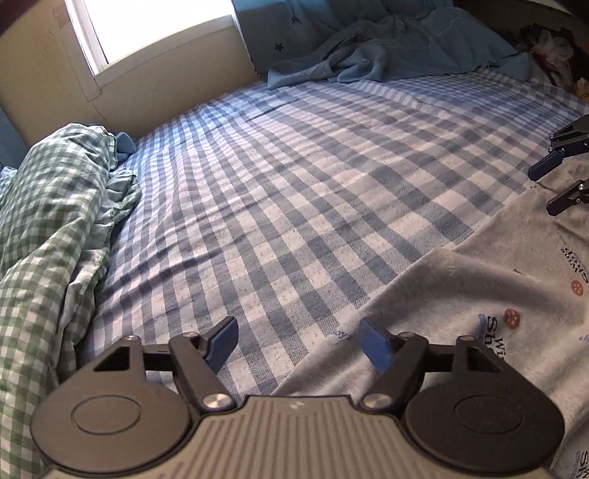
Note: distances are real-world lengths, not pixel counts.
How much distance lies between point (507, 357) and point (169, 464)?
201mm

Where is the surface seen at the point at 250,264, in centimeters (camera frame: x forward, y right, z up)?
(25.2, -4.4, -0.8)

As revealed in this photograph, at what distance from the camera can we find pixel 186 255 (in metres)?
0.282

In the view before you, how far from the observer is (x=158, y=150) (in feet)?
1.857

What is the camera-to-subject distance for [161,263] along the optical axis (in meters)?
0.282

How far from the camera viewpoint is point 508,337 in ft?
0.483

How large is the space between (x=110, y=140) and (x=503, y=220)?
24.55 inches

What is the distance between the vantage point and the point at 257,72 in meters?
0.721

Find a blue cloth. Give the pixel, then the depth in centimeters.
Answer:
(398, 48), 64.1 centimeters

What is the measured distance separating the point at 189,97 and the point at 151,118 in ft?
0.466

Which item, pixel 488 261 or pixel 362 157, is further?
pixel 362 157

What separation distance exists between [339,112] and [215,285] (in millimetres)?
386

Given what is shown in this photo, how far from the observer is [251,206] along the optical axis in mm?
312

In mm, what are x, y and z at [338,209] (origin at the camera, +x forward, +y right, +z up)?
(273, 41, 47)

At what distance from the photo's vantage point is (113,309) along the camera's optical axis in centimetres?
25.2

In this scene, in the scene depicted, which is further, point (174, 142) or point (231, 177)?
point (174, 142)

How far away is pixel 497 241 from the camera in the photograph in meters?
0.201

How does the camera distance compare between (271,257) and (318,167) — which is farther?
(318,167)
